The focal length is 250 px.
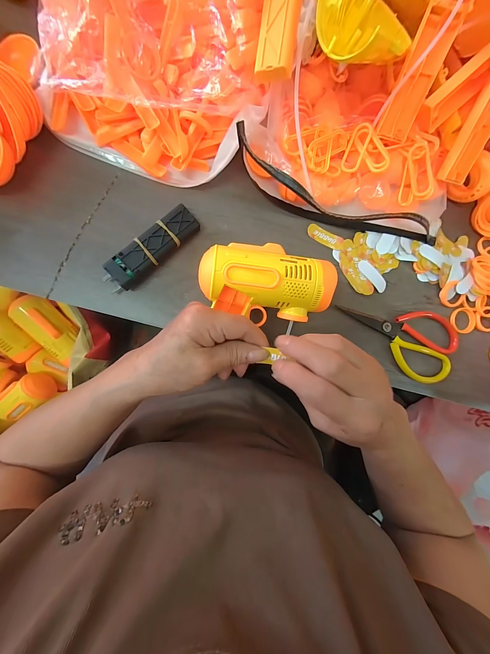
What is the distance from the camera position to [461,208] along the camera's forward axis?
34.0 centimetres

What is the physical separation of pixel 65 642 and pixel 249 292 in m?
0.243

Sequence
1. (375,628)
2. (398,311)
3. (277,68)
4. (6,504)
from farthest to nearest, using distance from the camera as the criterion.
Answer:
(398,311) > (277,68) > (6,504) > (375,628)

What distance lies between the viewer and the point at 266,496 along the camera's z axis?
0.197 meters

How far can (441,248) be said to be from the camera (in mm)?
330

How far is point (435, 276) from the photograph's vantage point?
33.1 centimetres

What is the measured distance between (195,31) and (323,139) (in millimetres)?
151

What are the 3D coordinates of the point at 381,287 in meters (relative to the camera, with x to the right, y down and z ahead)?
(0.178, -0.052, 0.324)

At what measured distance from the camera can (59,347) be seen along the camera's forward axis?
43.7cm

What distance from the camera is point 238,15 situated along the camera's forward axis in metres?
0.218

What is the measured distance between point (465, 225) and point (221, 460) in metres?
0.430

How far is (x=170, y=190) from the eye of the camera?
28.5cm

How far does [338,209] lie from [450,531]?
13.64 inches

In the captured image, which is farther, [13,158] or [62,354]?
[62,354]

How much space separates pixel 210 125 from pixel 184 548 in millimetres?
364

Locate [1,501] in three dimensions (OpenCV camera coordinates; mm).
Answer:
(-190, 136, 195)

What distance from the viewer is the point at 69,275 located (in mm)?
275

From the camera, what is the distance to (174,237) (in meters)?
0.273

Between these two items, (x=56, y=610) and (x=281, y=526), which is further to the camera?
(x=281, y=526)

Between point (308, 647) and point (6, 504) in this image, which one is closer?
point (308, 647)

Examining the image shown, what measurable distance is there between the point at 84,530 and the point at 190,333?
0.142 meters

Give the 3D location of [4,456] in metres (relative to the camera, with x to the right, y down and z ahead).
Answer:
(-0.220, 0.118, 0.229)

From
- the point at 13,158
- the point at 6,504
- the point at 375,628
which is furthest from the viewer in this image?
the point at 13,158
